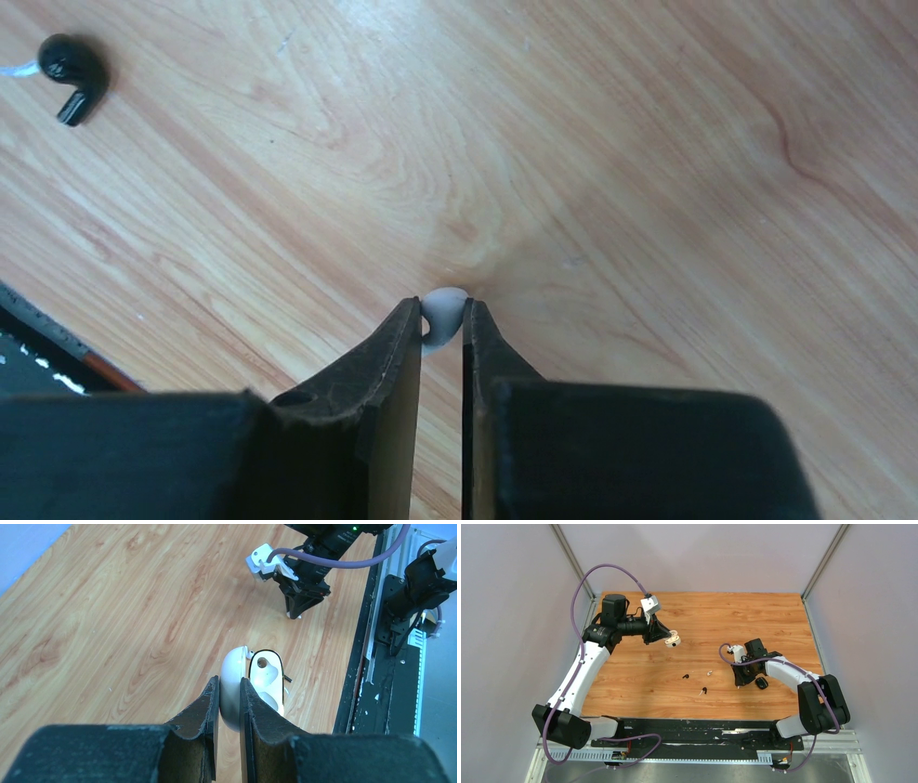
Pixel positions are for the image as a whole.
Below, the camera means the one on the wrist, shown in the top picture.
closer to camera (the white earbud at pixel (443, 302) vs the wooden table at pixel (650, 163)): the wooden table
estimated 3D distance, the white earbud at pixel (443, 302) to the surface at (436, 485): 0.100 m
the black earbud at pixel (73, 67) camera depth: 0.143 m
farther one between the surface at (878, 248) and the surface at (792, 434): the surface at (792, 434)
lens-to-surface at (830, 155) distance: 0.117 m
point-to-point distance the wooden table at pixel (650, 163)–the black earbud at pixel (73, 67): 0.176 m
